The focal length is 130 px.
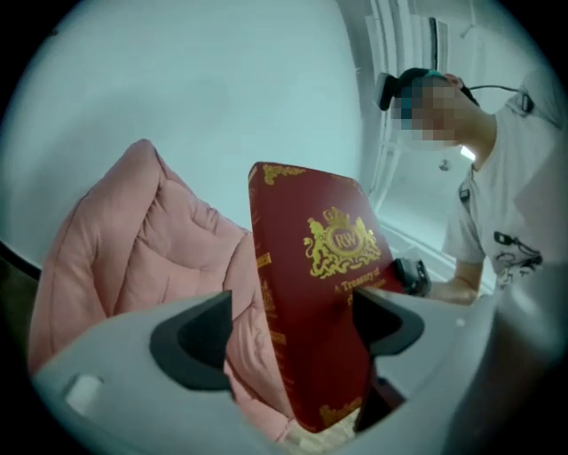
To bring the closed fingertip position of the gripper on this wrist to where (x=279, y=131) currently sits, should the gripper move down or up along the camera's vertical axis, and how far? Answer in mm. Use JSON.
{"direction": "up", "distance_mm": 645}

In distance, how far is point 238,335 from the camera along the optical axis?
393 mm

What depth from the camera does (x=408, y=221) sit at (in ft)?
6.262

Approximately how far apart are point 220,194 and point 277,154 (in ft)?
1.418

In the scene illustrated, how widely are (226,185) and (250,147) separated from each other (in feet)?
0.796

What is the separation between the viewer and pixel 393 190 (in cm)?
220.9

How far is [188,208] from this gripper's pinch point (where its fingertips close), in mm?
409

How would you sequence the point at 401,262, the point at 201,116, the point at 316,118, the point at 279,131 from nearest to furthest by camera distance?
1. the point at 401,262
2. the point at 201,116
3. the point at 279,131
4. the point at 316,118

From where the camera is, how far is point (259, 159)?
715 millimetres

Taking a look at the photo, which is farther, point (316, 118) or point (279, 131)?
point (316, 118)

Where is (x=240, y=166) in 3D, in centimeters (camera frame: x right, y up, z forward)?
(-25.9, 33.2, 65.7)

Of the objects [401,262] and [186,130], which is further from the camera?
[186,130]

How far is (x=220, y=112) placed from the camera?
0.443m

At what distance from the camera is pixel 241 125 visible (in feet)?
1.791

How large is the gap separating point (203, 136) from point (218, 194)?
0.285m

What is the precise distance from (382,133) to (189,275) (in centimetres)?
230.8

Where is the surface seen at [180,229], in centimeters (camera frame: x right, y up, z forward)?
(-31.7, -0.3, 32.8)

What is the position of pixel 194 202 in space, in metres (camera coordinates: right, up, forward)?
(-0.308, 0.086, 0.380)

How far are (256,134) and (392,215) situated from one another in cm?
249.2

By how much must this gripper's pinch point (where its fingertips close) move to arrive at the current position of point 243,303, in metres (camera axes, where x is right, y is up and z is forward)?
(-0.186, -0.238, 0.357)

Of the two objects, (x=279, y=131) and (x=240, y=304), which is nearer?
(x=240, y=304)

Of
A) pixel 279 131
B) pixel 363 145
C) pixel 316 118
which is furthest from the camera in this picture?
pixel 363 145

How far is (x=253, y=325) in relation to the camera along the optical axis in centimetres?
42.3

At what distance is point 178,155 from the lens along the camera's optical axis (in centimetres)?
41.6

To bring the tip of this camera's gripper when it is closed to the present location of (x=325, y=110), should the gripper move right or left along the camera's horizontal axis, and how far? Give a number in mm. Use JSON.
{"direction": "right", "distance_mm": 284}

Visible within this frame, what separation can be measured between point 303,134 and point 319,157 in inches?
12.46

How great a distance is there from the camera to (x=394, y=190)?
2204 millimetres
